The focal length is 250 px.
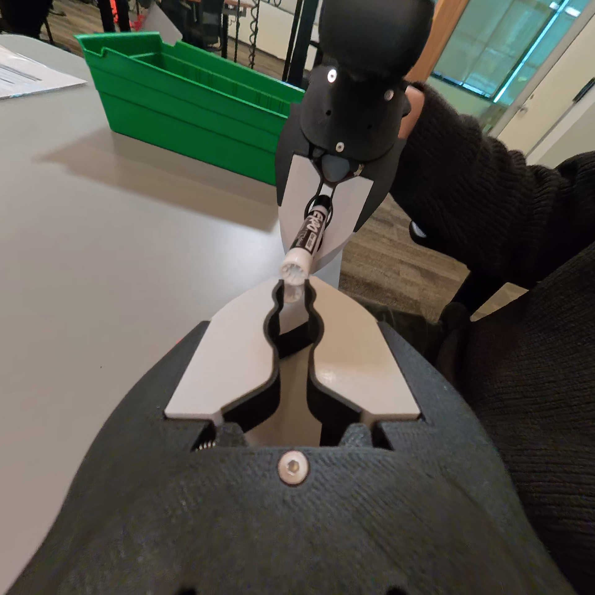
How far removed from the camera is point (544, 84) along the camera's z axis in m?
2.486

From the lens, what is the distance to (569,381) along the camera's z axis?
0.669 feet

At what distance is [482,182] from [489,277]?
19.8 centimetres

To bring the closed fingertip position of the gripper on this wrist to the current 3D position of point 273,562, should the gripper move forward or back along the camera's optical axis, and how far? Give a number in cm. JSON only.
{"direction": "back", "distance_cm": 10.6}

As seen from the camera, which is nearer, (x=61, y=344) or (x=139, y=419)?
(x=139, y=419)

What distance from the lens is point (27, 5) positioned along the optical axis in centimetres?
166.4

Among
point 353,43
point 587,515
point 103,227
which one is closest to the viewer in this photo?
point 353,43

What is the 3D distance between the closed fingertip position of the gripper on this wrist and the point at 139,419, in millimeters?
99

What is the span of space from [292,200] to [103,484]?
19.8 cm

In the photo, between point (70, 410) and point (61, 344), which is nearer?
point (70, 410)

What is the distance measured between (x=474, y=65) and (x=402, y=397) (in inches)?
236.81

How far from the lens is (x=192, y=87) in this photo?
32.4cm

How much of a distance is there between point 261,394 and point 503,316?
1.133ft

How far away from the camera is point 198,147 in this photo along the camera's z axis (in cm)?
38.7

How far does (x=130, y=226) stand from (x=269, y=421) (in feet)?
0.815

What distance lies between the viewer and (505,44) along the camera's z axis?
12.242ft

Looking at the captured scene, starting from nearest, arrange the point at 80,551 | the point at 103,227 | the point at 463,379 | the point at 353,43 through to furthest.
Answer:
the point at 80,551, the point at 353,43, the point at 103,227, the point at 463,379

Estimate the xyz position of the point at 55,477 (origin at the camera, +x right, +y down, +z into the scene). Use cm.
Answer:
(-13.3, 9.9, 13.8)

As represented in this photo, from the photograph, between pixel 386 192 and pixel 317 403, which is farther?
pixel 386 192

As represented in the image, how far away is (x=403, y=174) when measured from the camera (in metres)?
0.277

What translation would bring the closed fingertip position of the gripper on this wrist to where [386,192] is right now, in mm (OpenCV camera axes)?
(71, -72, 49)

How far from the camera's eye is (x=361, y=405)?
0.066 meters

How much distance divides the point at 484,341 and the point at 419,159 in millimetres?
220

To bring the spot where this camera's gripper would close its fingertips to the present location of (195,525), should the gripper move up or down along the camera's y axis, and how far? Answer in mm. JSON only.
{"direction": "down", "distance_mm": 48}

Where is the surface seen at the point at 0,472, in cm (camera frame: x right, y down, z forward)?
(-15.8, 9.3, 13.3)

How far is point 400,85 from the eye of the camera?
0.166m

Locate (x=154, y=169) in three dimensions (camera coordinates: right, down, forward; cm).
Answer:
(-20.2, -18.1, 35.3)
